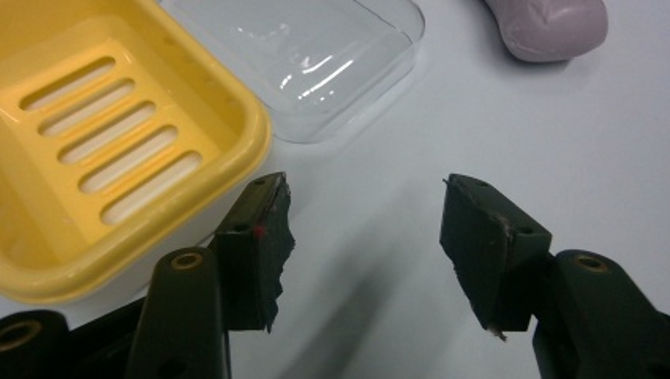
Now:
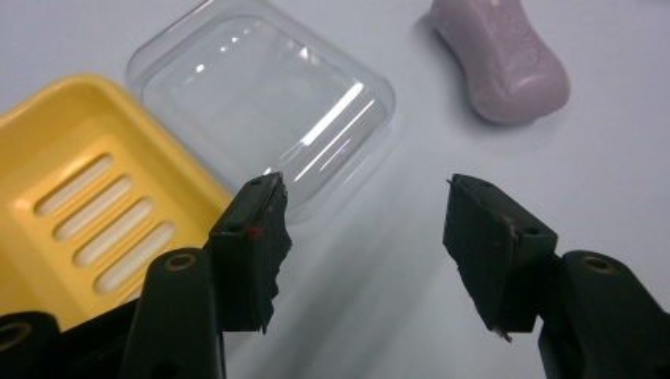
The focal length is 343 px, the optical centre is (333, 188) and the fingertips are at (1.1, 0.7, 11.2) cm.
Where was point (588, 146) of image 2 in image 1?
[625, 91]
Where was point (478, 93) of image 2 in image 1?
[511, 25]
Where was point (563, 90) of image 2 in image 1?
[602, 23]
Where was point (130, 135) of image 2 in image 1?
[140, 40]
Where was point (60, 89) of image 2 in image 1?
out of view
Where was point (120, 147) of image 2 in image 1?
[127, 54]
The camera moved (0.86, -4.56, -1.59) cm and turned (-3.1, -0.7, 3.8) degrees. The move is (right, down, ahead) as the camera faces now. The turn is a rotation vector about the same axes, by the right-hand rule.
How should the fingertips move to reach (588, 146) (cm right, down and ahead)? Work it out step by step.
Same point in image 1: (625, 91)
Lens distortion: small
Corrected for the turn = (625, 91) rotated by (3.1, 0.7, -3.8) degrees = (630, 49)
Shift in y = 49 - 146 = -97 px
Pixels from centre = 49 - 188 = -139 px
Depth = (focal length * move down - pixels from centre * move ahead) / shift = (343 * (-4.56) - (-139) * (-1.59)) / (-97) = (-1564.08 - 221.01) / (-97) = -1785.09 / (-97) = 18.4 cm
Right of the camera = (x - centre x) * depth / focal length = (588 - 333) * 18.4 / 343 = 13.7 cm
Down from the camera = (y - centre y) * depth / focal length = (146 - 188) * 18.4 / 343 = -2.3 cm
From the fingertips = (right, down, depth) - fingertips = (13.7, -2.3, 18.4) - (1.1, 0.7, 11.2) = (12.6, -3.0, 7.2) cm
If I closed now, would that point be between the fingertips? no
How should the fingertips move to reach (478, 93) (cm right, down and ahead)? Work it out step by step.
Same point in image 1: (511, 25)
Lens distortion: small
Corrected for the turn = (511, 25) rotated by (3.1, 0.7, -3.8) degrees = (509, -12)
Shift in y = -12 - 93 = -105 px
Pixels from centre = -12 - 188 = -200 px
Depth = (focal length * move down - pixels from centre * move ahead) / shift = (343 * (-4.56) - (-200) * (-1.59)) / (-105) = (-1564.08 - 318) / (-105) = -1882.08 / (-105) = 17.9 cm
Right of the camera = (x - centre x) * depth / focal length = (478 - 333) * 17.9 / 343 = 7.6 cm
Down from the camera = (y - centre y) * depth / focal length = (93 - 188) * 17.9 / 343 = -5.0 cm
From the fingertips = (right, down, depth) - fingertips = (7.6, -5.0, 17.9) - (1.1, 0.7, 11.2) = (6.5, -5.7, 6.7) cm
If I closed now, would that point be between the fingertips? no
